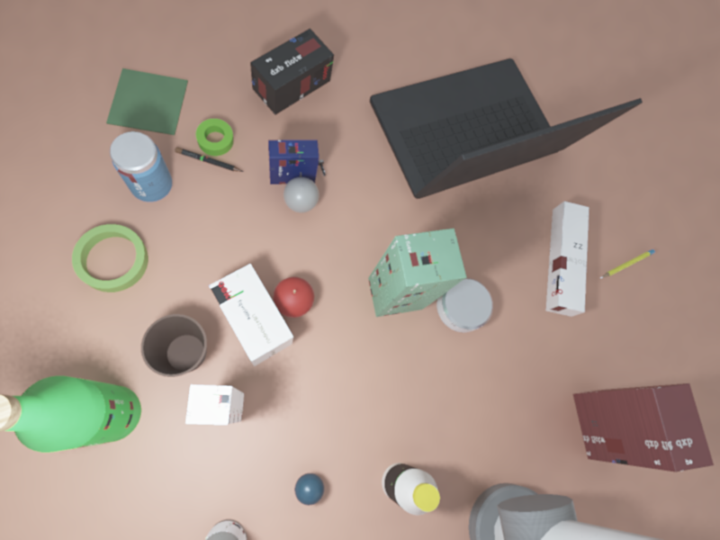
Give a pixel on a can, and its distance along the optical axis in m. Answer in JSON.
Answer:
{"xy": [465, 306], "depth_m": 0.763}

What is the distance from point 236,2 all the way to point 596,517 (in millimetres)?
1065

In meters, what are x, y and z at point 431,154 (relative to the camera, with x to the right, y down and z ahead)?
(0.127, -0.205, 0.859)

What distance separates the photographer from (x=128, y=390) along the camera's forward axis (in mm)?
667

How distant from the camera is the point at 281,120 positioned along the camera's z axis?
84.4 cm

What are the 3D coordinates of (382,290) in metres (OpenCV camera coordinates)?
(0.033, 0.029, 0.701)

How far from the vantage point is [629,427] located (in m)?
0.664

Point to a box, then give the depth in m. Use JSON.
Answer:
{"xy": [292, 71], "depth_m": 0.793}

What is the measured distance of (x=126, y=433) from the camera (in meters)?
0.648

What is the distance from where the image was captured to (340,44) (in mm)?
909

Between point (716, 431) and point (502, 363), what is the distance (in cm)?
38.4

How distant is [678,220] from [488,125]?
1.329ft

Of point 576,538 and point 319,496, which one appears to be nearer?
point 576,538

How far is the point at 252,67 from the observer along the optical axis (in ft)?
2.597

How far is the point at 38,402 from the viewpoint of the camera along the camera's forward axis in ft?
1.444

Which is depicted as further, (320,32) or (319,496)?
(320,32)

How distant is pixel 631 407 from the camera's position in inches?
25.89

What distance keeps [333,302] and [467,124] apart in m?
0.416

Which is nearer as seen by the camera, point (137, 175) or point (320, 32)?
point (137, 175)
